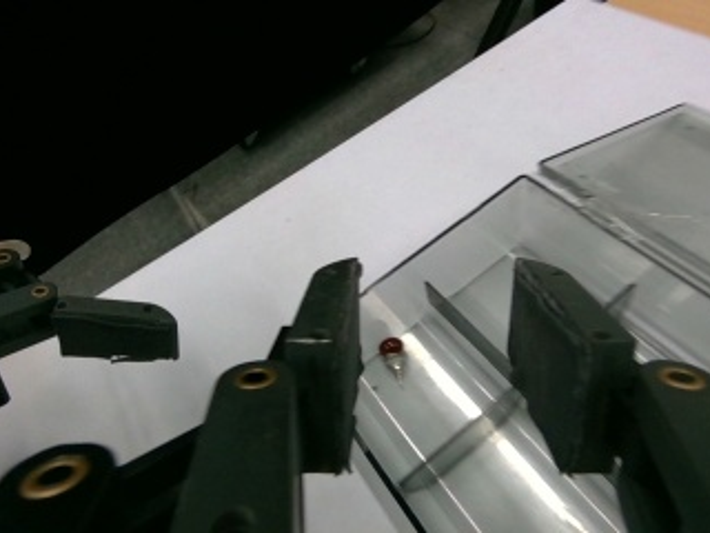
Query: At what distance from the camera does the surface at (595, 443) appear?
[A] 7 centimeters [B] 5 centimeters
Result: A
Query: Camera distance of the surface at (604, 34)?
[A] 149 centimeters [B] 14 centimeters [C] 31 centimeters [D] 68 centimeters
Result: C
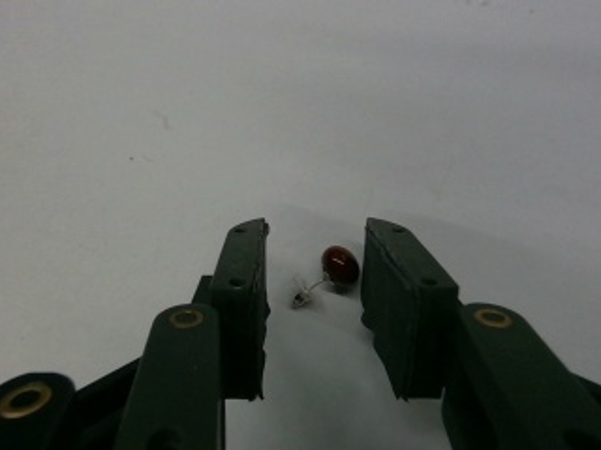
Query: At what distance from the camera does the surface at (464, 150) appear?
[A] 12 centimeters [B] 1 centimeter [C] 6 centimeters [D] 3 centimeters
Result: A
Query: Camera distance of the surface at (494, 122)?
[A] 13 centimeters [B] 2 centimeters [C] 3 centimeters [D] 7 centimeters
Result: A
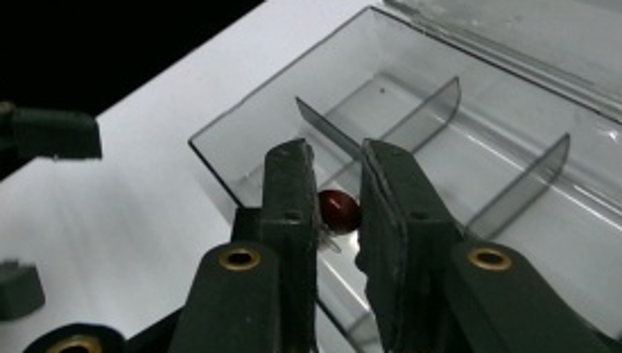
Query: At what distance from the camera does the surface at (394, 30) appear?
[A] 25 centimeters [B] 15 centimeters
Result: A
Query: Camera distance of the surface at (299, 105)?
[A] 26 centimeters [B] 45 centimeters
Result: A
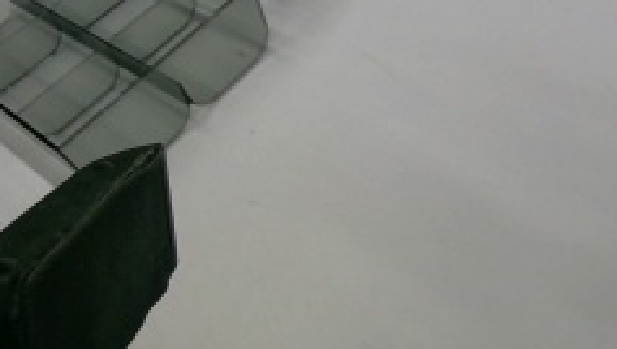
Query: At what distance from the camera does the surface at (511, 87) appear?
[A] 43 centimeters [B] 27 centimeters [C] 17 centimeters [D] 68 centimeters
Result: B
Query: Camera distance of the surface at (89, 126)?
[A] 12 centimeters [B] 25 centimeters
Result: B
